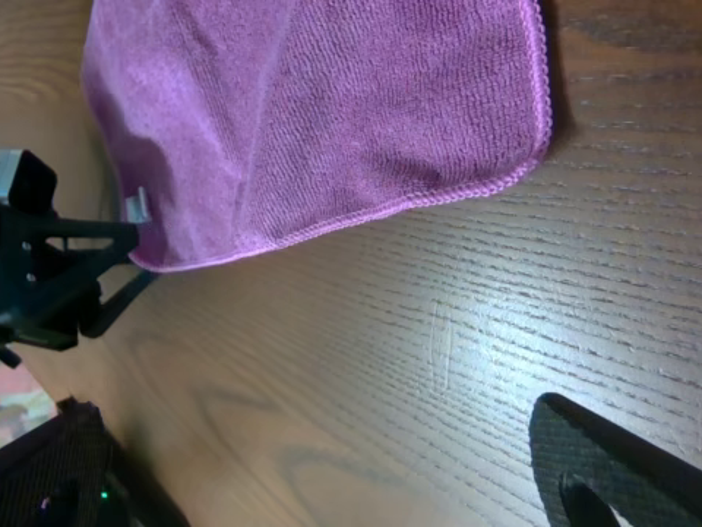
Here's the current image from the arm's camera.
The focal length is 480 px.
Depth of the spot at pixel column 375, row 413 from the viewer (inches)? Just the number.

8.9

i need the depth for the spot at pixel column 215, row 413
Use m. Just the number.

0.334

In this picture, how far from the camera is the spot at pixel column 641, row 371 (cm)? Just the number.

14.7

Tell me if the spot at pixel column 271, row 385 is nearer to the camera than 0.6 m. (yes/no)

yes

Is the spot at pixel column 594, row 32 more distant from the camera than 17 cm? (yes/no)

no

